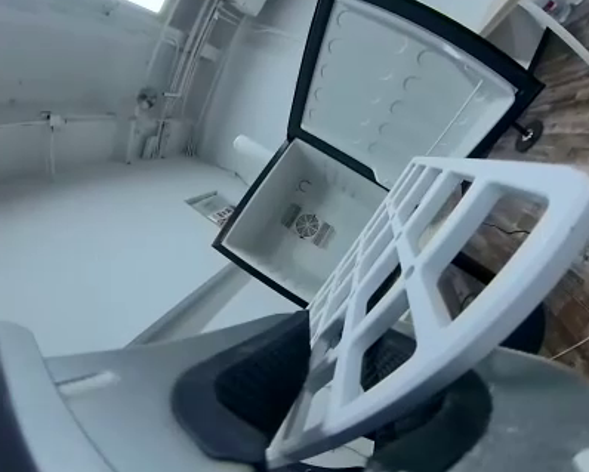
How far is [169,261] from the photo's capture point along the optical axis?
1341 millimetres

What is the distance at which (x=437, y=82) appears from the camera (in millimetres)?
294

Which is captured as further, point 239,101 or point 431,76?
point 239,101

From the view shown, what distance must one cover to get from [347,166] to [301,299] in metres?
0.38

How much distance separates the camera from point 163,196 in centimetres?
179.5

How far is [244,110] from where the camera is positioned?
2.24 metres

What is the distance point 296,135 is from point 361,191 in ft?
0.90

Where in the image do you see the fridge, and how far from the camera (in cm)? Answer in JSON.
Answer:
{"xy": [307, 213], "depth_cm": 80.1}

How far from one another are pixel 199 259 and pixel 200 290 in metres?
0.22

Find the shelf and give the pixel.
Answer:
(453,265)

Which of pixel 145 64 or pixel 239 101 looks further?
pixel 239 101

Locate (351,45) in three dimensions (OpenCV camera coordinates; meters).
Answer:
(0.098, -0.369, 0.331)

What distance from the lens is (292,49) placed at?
1.81 metres

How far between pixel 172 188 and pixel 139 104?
0.78 metres

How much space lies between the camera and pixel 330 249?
787 millimetres

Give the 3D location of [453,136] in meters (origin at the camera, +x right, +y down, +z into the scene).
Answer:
(0.315, -0.195, 0.348)

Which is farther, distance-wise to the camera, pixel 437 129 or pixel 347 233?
pixel 347 233

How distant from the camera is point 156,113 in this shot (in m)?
1.86

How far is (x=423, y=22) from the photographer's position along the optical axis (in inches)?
9.08
